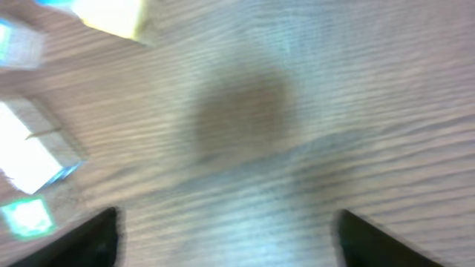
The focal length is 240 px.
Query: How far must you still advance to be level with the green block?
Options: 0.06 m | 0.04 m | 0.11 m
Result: 0.06 m
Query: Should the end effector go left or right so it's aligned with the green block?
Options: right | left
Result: left
